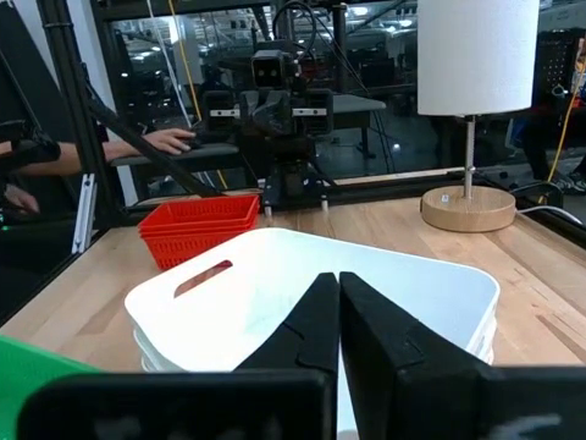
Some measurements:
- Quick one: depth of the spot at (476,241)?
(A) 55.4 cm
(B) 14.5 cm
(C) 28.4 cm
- (A) 55.4 cm
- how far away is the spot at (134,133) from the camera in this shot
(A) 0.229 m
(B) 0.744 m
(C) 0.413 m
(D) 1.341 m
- (B) 0.744 m
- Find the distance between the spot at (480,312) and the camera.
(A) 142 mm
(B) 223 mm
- (B) 223 mm
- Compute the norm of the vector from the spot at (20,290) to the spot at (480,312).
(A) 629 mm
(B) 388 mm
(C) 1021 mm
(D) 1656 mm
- (A) 629 mm
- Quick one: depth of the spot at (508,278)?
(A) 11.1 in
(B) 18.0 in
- (B) 18.0 in
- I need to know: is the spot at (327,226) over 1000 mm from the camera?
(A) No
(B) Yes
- (A) No
